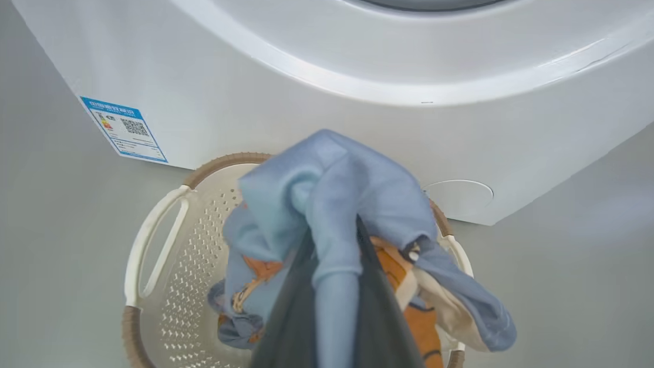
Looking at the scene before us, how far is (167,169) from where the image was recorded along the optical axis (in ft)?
1.45

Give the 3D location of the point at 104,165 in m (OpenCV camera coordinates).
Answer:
(-0.322, -0.027, 0.425)

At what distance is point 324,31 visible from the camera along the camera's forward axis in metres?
0.23

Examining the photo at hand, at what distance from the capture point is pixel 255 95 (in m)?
0.28

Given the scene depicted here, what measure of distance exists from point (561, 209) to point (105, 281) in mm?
734

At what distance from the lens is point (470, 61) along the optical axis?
0.23 meters

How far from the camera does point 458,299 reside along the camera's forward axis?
0.353 ft

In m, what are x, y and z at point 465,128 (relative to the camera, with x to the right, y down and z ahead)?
(0.140, -0.056, 0.279)

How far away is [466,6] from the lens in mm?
194

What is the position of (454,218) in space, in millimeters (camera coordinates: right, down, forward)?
(209, 56, 461)

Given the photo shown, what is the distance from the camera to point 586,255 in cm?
46.8

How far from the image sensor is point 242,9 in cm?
21.9

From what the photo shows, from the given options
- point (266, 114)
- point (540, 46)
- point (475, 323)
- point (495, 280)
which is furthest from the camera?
point (495, 280)

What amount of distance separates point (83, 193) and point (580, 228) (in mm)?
812

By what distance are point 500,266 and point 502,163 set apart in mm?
202

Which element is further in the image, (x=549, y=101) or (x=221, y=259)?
(x=221, y=259)

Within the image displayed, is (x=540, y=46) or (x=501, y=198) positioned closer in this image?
(x=540, y=46)

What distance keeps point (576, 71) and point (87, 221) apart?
0.57 meters

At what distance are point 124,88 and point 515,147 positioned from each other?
1.344ft

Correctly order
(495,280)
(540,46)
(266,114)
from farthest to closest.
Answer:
(495,280) → (266,114) → (540,46)

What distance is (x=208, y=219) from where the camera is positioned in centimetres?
33.2

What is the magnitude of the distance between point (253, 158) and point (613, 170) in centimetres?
77.6

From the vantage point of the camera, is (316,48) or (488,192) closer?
(316,48)
